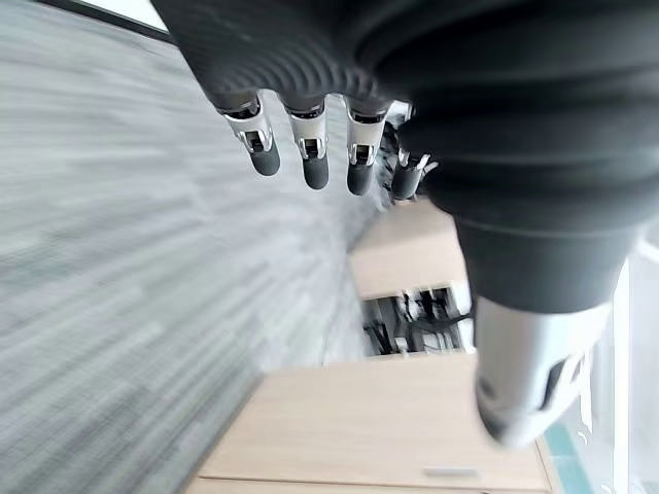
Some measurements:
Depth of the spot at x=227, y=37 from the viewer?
2.6 inches
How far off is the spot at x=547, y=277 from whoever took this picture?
2.6 inches
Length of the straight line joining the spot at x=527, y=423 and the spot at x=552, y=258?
2.5 inches
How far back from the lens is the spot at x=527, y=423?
3.9 inches
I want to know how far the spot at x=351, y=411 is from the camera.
32.9 inches
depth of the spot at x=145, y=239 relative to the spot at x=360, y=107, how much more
28.0 inches
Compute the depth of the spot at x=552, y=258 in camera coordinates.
2.5 inches
